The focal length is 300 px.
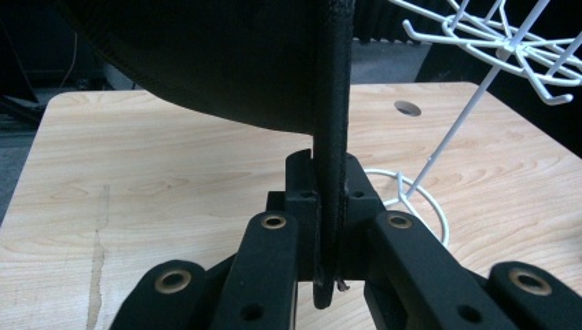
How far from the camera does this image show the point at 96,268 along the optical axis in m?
0.252

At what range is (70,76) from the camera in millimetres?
1220

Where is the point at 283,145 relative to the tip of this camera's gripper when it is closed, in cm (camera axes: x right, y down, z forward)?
(-2.0, -3.5, 28.9)

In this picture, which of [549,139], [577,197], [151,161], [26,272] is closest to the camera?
[26,272]

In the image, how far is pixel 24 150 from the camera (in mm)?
1062

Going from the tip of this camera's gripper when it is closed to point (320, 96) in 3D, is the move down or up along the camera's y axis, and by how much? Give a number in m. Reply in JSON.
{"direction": "up", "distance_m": 0.024}

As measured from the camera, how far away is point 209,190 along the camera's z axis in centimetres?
32.9

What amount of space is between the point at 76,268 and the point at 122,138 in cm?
17.0

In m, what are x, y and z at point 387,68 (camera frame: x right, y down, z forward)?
(0.715, -0.718, 2.198)

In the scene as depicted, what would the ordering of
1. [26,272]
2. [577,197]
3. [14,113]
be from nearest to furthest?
1. [26,272]
2. [577,197]
3. [14,113]

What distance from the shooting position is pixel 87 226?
0.909 feet

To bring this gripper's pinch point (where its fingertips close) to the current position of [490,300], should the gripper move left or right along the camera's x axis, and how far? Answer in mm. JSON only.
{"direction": "right", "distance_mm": 25}

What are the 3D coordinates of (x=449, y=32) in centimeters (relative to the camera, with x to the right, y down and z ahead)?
(11.0, -9.2, 20.5)

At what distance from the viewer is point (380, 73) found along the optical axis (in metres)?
2.104

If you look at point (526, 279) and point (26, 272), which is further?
point (26, 272)

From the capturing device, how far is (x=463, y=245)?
13.06 inches

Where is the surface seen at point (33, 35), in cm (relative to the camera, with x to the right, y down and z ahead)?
(-95.5, -48.2, 109.8)

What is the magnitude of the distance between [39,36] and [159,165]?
3.926 feet

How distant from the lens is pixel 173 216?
0.980ft

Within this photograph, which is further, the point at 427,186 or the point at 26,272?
the point at 427,186

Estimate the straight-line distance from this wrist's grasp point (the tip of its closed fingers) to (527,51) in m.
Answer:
0.198

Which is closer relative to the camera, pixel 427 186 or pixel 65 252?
pixel 65 252

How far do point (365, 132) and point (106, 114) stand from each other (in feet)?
1.199

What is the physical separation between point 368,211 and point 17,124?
1512 millimetres

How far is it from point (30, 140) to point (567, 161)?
1.550 m

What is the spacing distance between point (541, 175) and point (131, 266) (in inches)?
22.23

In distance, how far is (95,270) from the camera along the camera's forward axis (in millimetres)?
251
